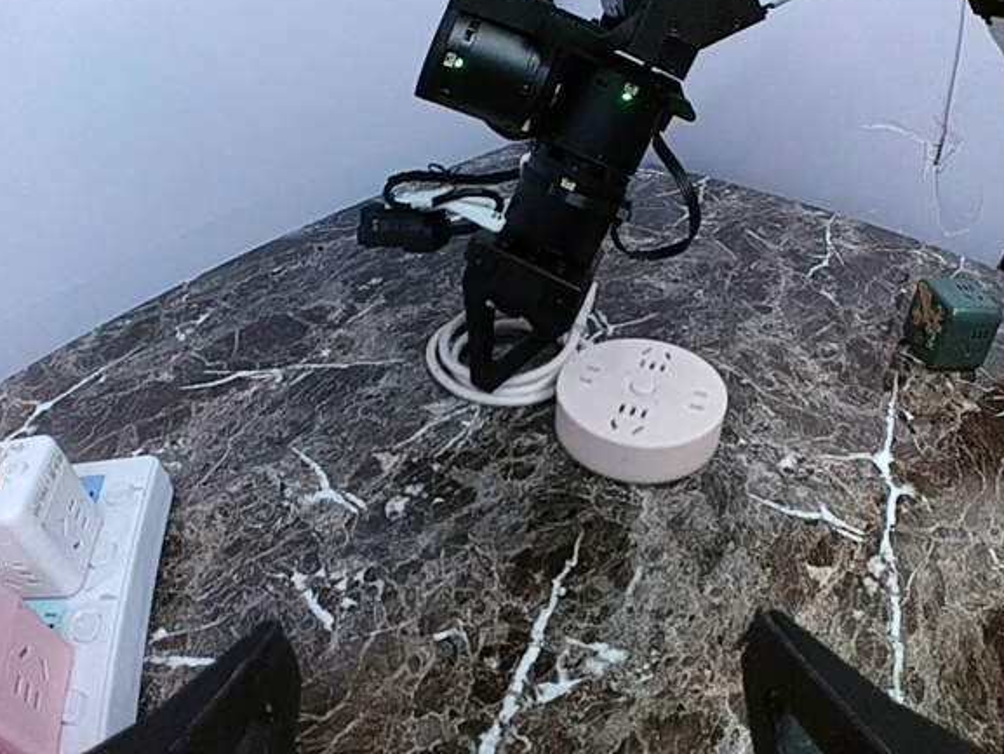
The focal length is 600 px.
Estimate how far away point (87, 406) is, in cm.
37.3
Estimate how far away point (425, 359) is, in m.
0.42
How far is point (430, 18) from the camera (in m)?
0.70
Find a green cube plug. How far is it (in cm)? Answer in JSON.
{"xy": [952, 319], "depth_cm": 35.4}
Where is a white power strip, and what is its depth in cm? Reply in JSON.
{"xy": [126, 566], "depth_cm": 23.1}
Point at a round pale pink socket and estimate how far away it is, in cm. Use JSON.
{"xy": [641, 410], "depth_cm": 31.4}
